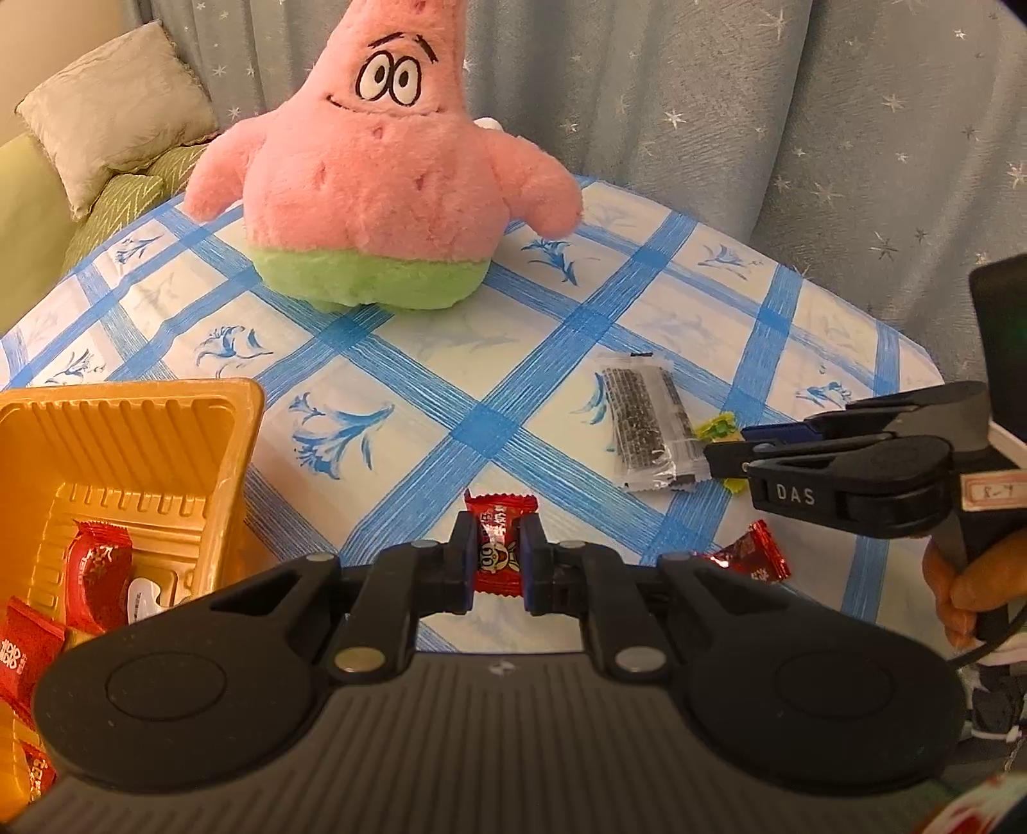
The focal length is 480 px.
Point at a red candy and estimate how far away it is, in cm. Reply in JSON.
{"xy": [499, 552], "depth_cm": 14.2}
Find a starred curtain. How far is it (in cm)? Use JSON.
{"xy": [771, 97], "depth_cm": 29.1}
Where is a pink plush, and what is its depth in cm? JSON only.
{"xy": [379, 174], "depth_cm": 20.8}
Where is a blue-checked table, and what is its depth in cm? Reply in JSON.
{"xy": [642, 308], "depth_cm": 32.7}
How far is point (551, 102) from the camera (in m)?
0.52
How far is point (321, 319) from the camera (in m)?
0.30
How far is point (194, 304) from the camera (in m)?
0.31
